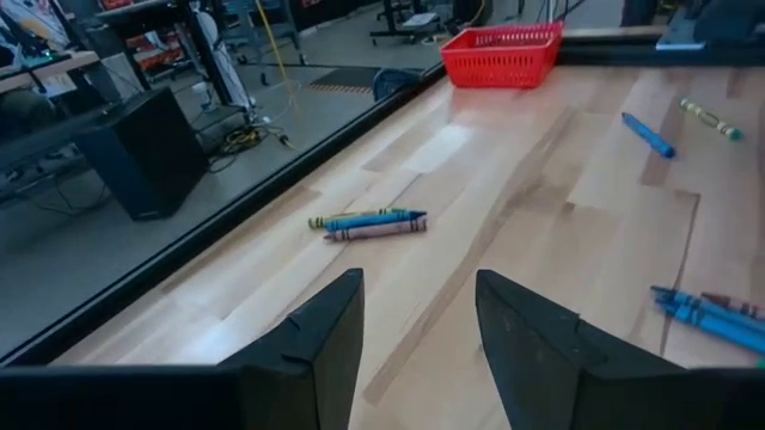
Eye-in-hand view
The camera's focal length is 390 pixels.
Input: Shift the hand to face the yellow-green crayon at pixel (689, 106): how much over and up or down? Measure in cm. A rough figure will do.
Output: 31 to the right / 3 up
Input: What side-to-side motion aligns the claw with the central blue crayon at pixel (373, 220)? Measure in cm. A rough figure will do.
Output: 2 to the left
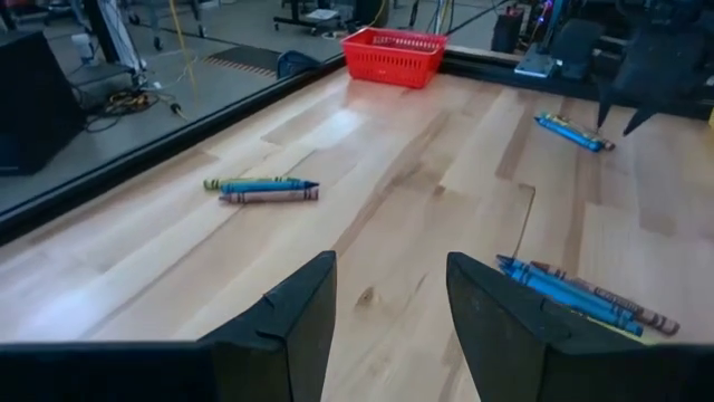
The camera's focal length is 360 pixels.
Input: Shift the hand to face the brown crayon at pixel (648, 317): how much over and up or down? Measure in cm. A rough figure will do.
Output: 18 to the right / 9 down
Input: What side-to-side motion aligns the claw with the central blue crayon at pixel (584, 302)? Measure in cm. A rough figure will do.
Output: 14 to the right
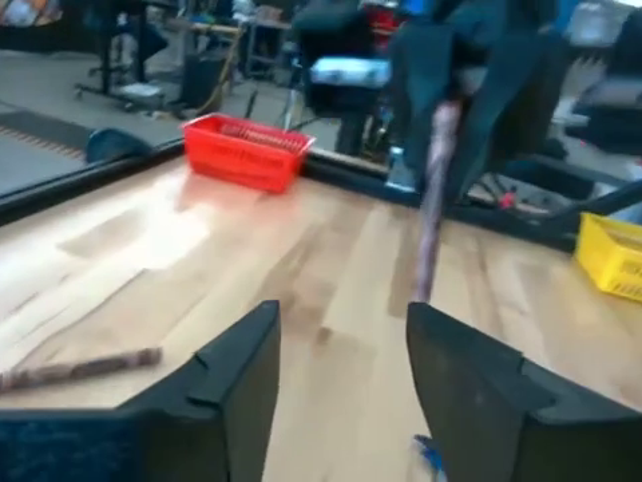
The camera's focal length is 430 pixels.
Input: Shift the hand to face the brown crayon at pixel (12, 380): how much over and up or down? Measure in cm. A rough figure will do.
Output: 16 to the left / 9 down
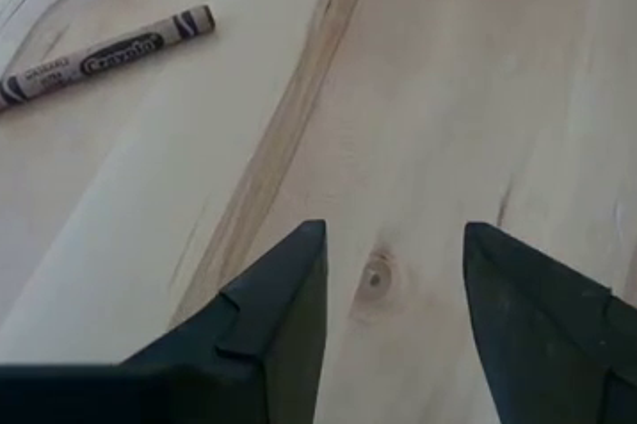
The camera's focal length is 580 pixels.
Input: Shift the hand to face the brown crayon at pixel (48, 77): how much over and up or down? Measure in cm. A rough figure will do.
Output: 11 to the left / 1 up
